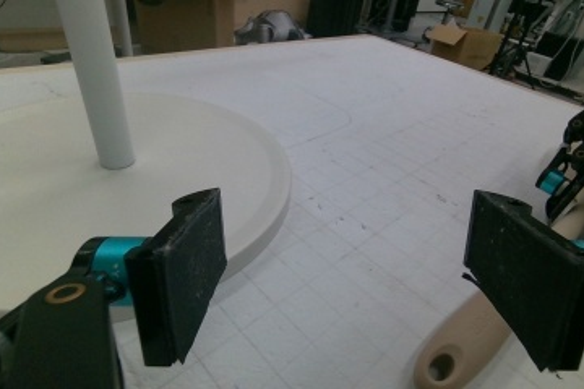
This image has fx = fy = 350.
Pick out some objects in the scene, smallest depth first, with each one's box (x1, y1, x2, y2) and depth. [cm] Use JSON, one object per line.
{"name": "cardboard box", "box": [135, 0, 235, 53], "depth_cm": 212.6}
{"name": "cardboard box", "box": [428, 24, 503, 70], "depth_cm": 259.0}
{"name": "black tripod", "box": [488, 0, 535, 89], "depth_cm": 292.0}

